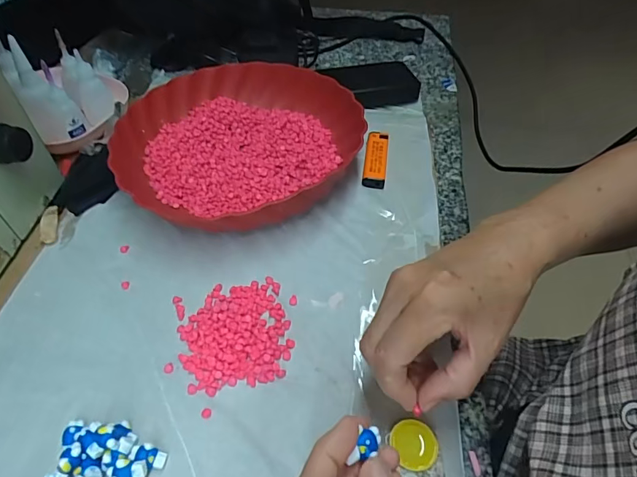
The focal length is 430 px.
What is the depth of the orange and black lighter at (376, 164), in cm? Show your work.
Edges: (379, 132), (372, 188)
Physical size ~ 5.9 cm
Size in pixels = sqrt((379 - 372)**2 + (188 - 132)**2) = 56 px
Distance = focal length * physical size / size in pixels = 430 * 5.9 / 56 = 45.3 cm
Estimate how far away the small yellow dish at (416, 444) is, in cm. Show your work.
Edges: (413, 418), (413, 471)
Physical size ~ 3.3 cm
Size in pixels = 471 - 418 = 53 px
Distance = focal length * physical size / size in pixels = 430 * 3.3 / 53 = 26.8 cm
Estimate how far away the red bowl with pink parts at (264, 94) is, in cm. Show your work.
Edges: (108, 143), (363, 143)
Physical size ~ 25.9 cm
Size in pixels = 363 - 108 = 255 px
Distance = focal length * physical size / size in pixels = 430 * 25.9 / 255 = 43.7 cm
